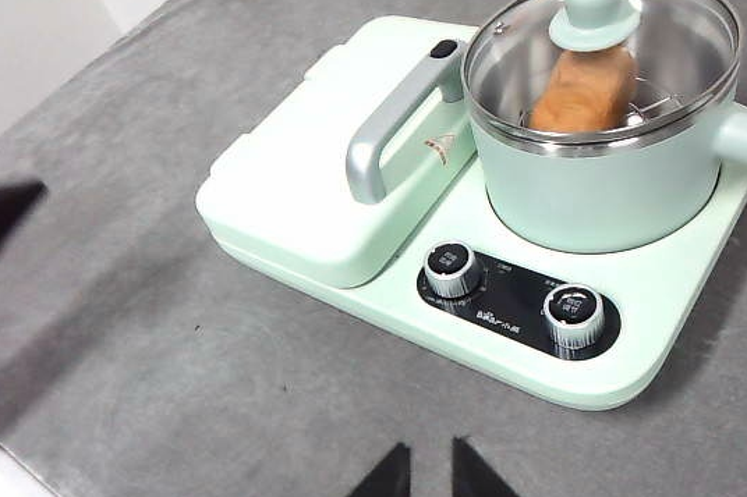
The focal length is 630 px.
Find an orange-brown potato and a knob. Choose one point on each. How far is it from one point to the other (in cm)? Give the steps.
Orange-brown potato: pixel (591, 85), depth: about 36.1 cm
Knob: pixel (452, 266), depth: about 38.8 cm
Gap across the image: about 12.8 cm
Depth gap = 38.8 - 36.1 = 2.7 cm
Straight-line distance = sqrt(gap across the image^2 + depth gap^2) = sqrt(12.8^2 + 2.7^2) = 13.1 cm
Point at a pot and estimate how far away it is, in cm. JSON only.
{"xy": [613, 190], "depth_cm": 34.8}
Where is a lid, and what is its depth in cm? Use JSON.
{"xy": [684, 46], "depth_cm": 37.3}
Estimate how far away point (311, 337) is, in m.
0.473
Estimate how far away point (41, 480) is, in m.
0.456
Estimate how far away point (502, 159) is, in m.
0.366
